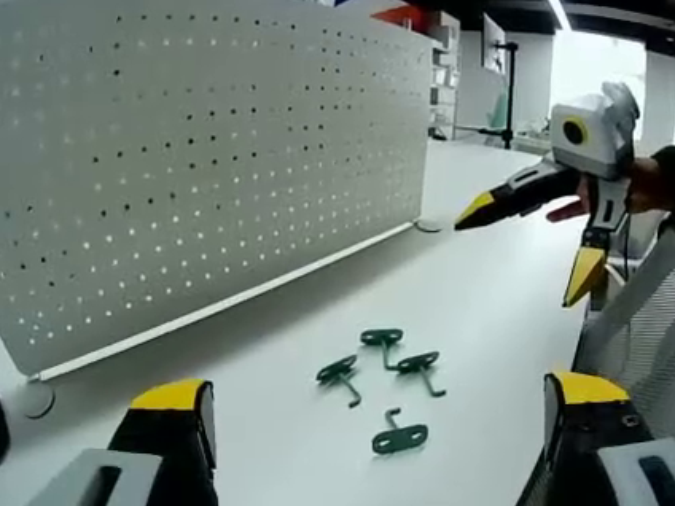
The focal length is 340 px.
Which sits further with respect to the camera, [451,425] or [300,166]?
[300,166]

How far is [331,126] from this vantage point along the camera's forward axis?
0.428 m

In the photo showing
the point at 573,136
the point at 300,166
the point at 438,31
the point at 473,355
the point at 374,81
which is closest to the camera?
the point at 573,136

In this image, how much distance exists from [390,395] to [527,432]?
128 millimetres

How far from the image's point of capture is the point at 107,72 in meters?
0.217

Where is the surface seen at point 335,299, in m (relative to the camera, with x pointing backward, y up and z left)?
(-0.424, -0.059, 0.004)

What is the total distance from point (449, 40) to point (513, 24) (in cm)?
142.1

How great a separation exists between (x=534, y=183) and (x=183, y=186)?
349 mm

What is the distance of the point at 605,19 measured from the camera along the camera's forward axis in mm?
3090

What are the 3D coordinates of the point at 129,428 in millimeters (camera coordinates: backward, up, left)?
(-73, -51, 60)

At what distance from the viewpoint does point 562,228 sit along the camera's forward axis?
629 mm

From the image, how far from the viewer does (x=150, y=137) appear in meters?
0.274

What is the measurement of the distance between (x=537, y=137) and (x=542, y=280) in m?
3.224

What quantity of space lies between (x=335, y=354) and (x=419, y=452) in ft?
0.452

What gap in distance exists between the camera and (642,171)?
217mm

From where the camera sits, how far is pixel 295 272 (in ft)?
1.585

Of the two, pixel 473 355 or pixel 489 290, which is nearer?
pixel 473 355

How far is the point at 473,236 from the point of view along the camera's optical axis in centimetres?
60.2

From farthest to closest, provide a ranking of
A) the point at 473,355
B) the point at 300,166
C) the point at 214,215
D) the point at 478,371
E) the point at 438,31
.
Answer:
1. the point at 438,31
2. the point at 300,166
3. the point at 214,215
4. the point at 473,355
5. the point at 478,371

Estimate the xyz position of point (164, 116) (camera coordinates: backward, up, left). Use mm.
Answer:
(-276, 125, 171)

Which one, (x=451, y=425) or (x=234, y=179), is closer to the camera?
(x=451, y=425)

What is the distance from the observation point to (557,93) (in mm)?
4069

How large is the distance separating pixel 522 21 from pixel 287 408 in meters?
6.257
